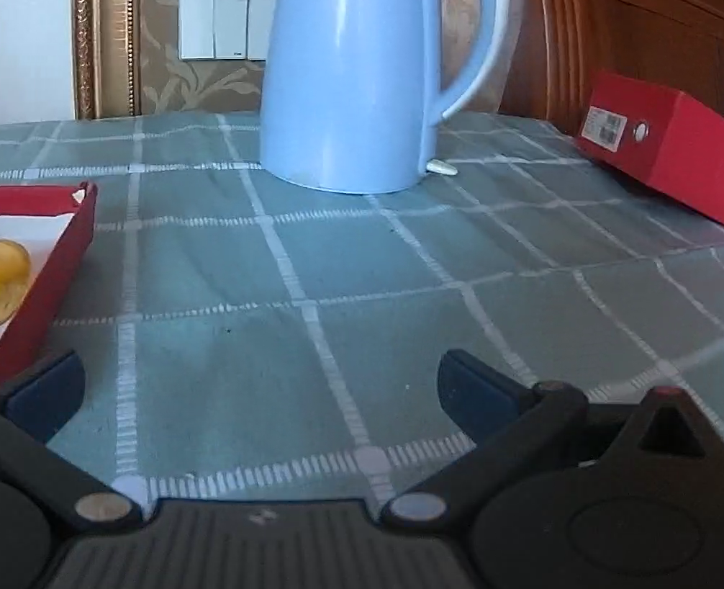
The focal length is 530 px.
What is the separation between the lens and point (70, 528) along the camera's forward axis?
2.10 inches

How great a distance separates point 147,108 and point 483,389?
0.624 meters

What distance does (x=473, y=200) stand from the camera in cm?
43.3

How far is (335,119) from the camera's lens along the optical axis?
392mm

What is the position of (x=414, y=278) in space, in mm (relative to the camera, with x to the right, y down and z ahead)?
(30, -9, 312)

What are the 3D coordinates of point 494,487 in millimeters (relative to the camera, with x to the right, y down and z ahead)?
(19, 26, 69)

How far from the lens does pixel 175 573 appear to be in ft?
0.157

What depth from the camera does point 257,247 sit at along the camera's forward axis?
32.4cm

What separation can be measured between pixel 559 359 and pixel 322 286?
134 millimetres

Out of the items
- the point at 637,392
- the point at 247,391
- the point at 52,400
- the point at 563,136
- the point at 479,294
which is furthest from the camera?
the point at 563,136

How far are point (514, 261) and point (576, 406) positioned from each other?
267 mm

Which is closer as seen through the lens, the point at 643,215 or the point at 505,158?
the point at 643,215

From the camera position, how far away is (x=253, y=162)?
0.448 m

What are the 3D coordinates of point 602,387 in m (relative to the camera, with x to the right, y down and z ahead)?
(0.120, 0.048, 0.244)

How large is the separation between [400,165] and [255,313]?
21.0cm

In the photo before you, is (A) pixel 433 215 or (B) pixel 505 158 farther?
(B) pixel 505 158

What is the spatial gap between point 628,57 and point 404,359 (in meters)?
0.822

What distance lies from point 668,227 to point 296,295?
0.360 metres

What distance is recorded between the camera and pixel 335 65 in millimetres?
378

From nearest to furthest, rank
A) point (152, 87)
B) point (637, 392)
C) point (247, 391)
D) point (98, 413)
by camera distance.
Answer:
point (98, 413) → point (247, 391) → point (637, 392) → point (152, 87)

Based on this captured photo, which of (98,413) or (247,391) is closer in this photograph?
(98,413)

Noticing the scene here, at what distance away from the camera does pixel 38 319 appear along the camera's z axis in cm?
19.6

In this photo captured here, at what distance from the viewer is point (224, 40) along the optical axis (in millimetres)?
596
